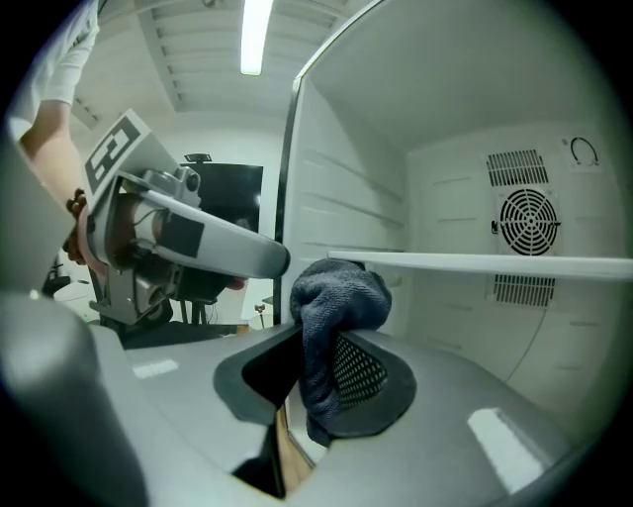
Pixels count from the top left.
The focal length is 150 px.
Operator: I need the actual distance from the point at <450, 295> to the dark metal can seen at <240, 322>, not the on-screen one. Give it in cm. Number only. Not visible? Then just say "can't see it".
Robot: can't see it
Operator: Give the pixel coordinates of a dark blue-grey cloth. Not visible? Then just say "can't see it".
Robot: <331, 298>
